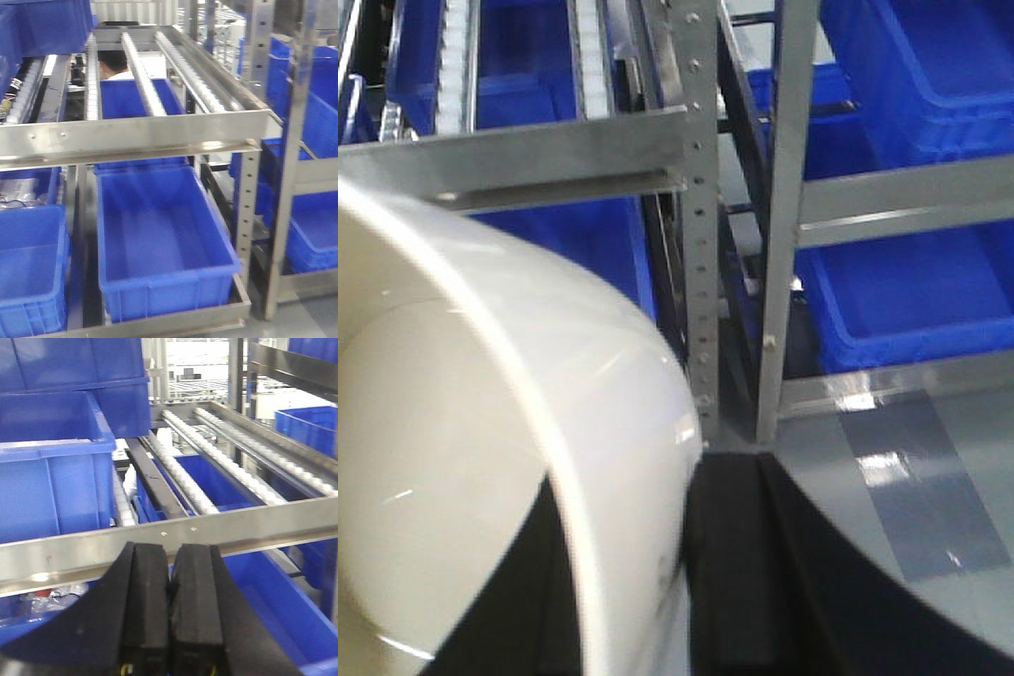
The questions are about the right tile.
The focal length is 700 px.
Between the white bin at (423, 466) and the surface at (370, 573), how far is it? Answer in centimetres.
2.8 centimetres
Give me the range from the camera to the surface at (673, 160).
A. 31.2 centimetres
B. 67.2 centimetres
B. 67.2 centimetres
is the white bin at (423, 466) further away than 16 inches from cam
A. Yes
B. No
B. No
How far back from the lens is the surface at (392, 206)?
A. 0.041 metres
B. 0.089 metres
B. 0.089 metres
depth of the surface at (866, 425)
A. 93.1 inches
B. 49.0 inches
B. 49.0 inches
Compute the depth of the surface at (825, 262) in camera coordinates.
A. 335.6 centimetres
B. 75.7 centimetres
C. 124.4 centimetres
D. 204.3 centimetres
C. 124.4 centimetres
